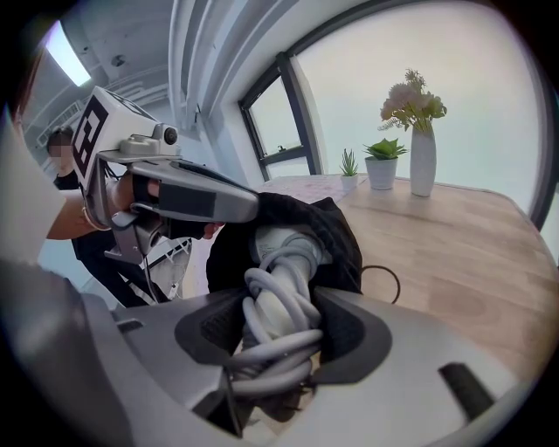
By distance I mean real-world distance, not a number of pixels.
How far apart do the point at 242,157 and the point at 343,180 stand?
63.46 inches

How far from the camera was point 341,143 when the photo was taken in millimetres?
904

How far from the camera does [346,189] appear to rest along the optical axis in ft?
1.46

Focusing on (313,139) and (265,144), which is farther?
(265,144)

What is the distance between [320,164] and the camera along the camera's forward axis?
1.12m

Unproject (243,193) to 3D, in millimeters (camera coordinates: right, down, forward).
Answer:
(-31, -23, 98)

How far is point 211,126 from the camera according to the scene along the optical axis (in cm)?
176.3

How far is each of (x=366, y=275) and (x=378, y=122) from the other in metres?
0.98

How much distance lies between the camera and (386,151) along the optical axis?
0.29 metres

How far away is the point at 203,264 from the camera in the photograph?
0.31 m

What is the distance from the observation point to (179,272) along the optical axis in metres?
1.54

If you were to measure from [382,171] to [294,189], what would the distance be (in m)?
0.39

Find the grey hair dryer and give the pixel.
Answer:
[281, 263]

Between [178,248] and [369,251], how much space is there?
2807 mm

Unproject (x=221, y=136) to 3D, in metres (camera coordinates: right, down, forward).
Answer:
(-0.936, -1.320, 1.687)

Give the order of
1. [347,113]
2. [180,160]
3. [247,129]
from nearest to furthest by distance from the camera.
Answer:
[180,160] → [347,113] → [247,129]

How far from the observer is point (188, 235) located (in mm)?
136

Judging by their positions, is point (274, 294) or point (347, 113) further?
point (347, 113)
